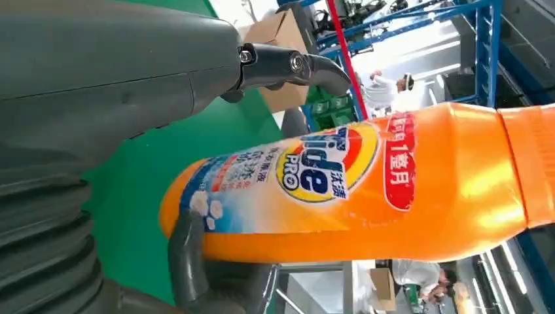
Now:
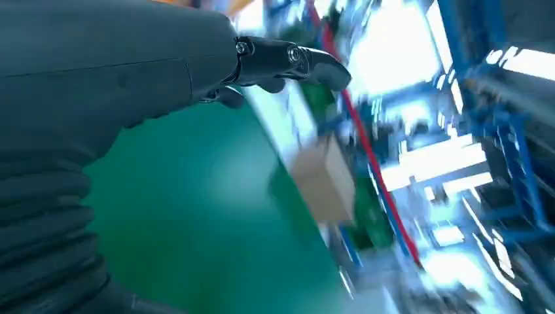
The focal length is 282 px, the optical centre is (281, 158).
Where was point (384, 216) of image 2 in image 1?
[349, 103]
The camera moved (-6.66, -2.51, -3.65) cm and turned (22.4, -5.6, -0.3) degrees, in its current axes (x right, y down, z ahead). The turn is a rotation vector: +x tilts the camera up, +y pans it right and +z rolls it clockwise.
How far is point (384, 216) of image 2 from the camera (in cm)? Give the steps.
Match in image 1: (349, 103)
Lens distortion: small
Corrected for the turn = (349, 103) rotated by (-22.4, 5.6, 0.3) degrees = (379, 215)
Shift in x = 379 - 384 = -5 px, too small to triangulate
Depth by eye ≈ 284.8 cm
